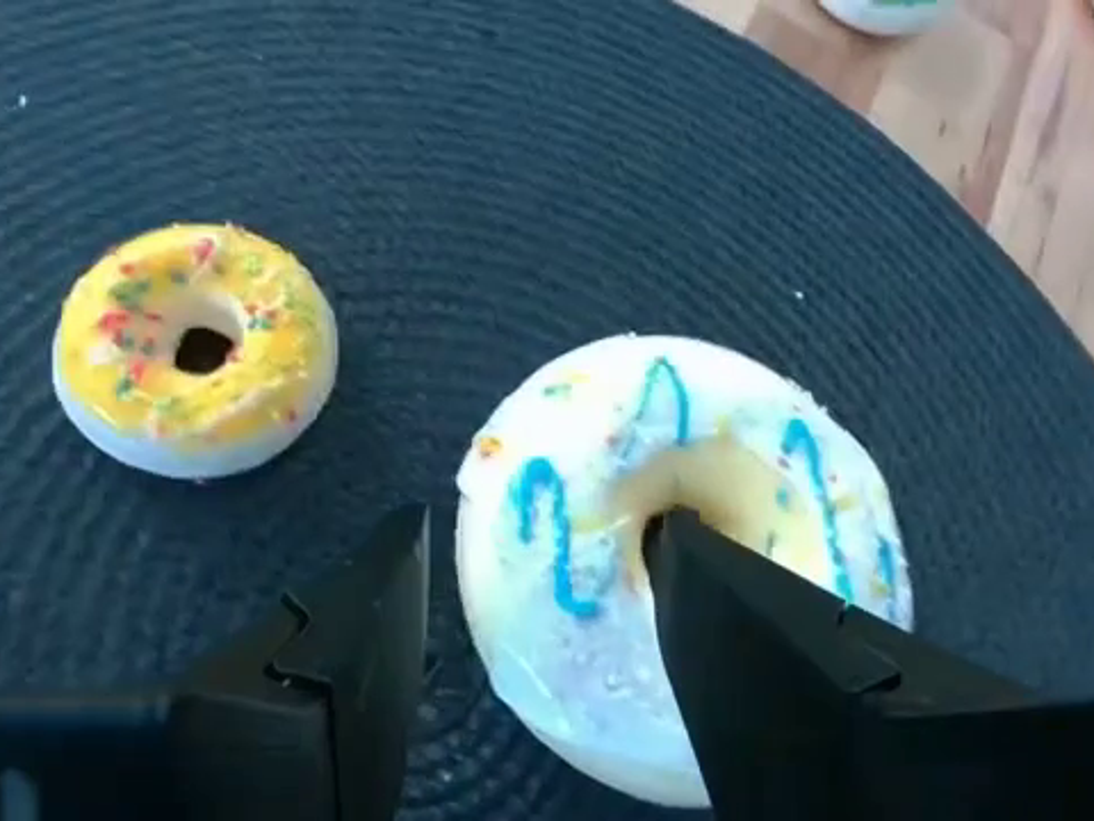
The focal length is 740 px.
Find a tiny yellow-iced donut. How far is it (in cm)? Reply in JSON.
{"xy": [194, 352], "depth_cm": 14.2}
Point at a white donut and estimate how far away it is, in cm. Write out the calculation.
Position in the image: (650, 425)
Opposite edges: (500, 694), (823, 411)
Apparent size = √((823 − 500)² + (694 − 411)²) = 429 px
True size ≈ 7.0 cm
Distance from the camera = focal length × true size ÷ apparent size = 740 × 7.0 ÷ 429 = 12.1 cm
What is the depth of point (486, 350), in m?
0.163
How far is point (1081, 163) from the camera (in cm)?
22.5
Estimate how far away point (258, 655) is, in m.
0.063
